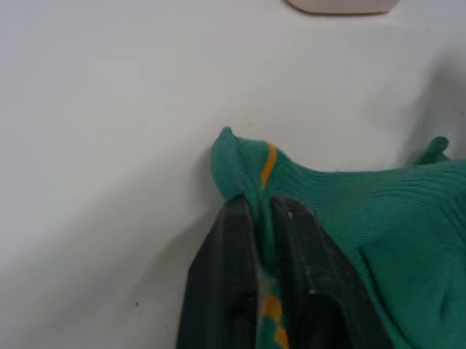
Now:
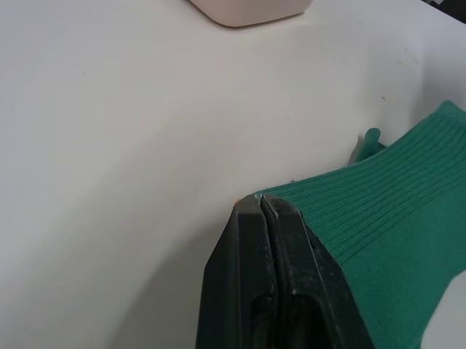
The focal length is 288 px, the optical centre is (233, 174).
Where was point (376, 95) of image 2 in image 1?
[452, 109]
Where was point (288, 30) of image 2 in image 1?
[368, 25]
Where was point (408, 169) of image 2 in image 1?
out of view
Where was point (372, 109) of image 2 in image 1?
[444, 122]
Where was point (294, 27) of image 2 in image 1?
[375, 24]
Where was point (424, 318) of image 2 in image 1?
out of view
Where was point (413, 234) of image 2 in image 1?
out of view
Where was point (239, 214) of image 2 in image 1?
on the gripper
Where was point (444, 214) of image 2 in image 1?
out of view
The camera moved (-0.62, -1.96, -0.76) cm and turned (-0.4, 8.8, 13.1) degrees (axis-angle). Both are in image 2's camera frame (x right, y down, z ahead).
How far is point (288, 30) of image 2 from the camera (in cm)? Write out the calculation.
Same point in image 1: (368, 25)
Lens distortion: small
Corrected for the turn = (368, 25) rotated by (0.4, -8.8, -13.1) degrees = (283, 9)
Disparity in y = 9 - 30 = -21 px
Pixels from centre = 9 - 174 = -165 px
Depth = (focal length * move down - pixels from centre * move ahead) / disparity = (288 * (-1.96) - (-165) * (-0.76)) / (-21) = (-564.48 - 125.4) / (-21) = -689.88 / (-21) = 32.9 cm
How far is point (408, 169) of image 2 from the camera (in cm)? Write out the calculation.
Same point in image 1: out of view, so can't triangulate
Estimated depth ~ 15.0 cm
